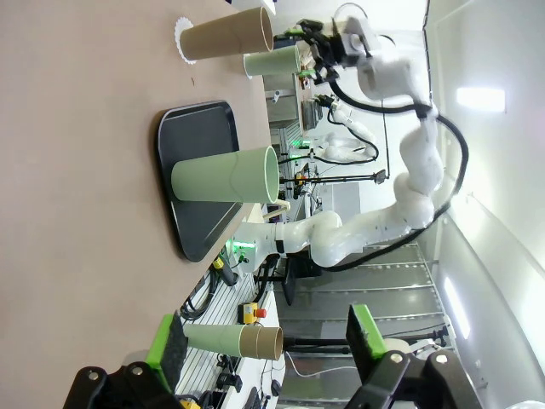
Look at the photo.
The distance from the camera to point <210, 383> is 832 millimeters.
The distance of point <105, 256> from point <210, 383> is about 697 millimeters.
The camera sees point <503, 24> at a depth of 1511 millimeters.
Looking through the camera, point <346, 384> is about 2693 millimeters away.
